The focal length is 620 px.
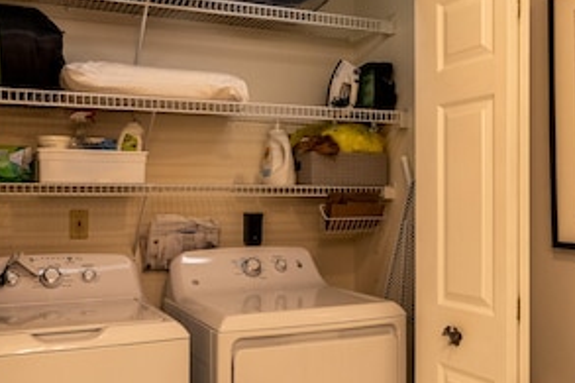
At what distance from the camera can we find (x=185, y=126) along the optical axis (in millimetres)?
2699

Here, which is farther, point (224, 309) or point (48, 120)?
point (48, 120)

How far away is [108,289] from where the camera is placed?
2.28 metres

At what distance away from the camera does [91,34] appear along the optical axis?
2.55m

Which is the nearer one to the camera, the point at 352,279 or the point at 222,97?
the point at 222,97

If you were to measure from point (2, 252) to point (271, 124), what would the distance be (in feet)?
4.20

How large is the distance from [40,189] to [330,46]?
155 centimetres

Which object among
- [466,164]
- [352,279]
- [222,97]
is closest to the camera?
[466,164]

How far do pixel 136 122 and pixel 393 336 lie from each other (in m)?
1.32

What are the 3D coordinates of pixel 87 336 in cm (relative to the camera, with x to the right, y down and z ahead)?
(-58, 42, 171)

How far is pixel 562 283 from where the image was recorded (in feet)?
6.41

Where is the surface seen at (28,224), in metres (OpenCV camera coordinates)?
(-1.03, 0.14, 2.41)

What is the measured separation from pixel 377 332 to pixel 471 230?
0.52 m

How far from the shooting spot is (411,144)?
2.76 meters

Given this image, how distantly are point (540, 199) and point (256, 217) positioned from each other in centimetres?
122

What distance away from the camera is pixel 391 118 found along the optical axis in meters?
2.73

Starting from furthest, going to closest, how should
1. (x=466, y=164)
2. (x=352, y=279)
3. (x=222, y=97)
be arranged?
1. (x=352, y=279)
2. (x=222, y=97)
3. (x=466, y=164)

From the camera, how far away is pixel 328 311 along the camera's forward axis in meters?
2.05

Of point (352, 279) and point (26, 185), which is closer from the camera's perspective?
point (26, 185)

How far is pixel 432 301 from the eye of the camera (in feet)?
6.64

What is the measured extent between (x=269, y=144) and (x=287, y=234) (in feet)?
1.48

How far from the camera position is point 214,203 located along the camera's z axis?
274 centimetres

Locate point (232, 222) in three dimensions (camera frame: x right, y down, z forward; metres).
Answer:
(-0.25, 0.15, 2.77)
